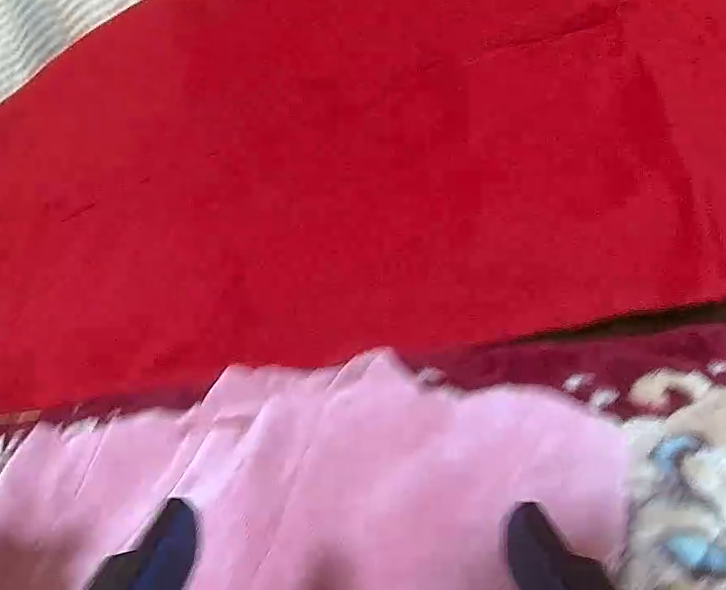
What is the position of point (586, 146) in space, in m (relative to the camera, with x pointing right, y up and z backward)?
(0.191, 0.133, -0.392)

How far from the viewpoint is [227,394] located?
35.8cm

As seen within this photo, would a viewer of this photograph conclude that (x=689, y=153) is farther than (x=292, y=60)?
No

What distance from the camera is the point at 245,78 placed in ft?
1.691

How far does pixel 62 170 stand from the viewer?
23.86 inches

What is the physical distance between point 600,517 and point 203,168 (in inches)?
19.65

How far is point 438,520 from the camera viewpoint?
8.16 inches

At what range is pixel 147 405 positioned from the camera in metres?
0.470

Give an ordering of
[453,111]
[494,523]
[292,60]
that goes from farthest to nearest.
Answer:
[292,60] > [453,111] > [494,523]

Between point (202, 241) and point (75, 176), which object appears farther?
point (75, 176)

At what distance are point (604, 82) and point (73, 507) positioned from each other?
1.823ft

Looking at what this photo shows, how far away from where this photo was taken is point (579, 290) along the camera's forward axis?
0.386 metres

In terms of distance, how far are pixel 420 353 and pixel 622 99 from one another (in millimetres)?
294

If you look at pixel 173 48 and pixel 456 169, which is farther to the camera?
pixel 173 48

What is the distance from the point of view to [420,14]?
1.475 ft

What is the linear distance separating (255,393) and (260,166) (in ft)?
0.845

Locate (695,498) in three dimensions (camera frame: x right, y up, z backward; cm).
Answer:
(18.0, -10.1, -21.1)

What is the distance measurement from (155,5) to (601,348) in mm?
675

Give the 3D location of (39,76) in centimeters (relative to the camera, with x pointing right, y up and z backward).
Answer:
(-51.8, 38.1, -64.9)

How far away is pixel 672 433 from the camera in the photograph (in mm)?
255

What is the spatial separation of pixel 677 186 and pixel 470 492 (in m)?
0.319

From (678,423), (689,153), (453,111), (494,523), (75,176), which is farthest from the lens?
(75,176)

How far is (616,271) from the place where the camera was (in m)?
0.375
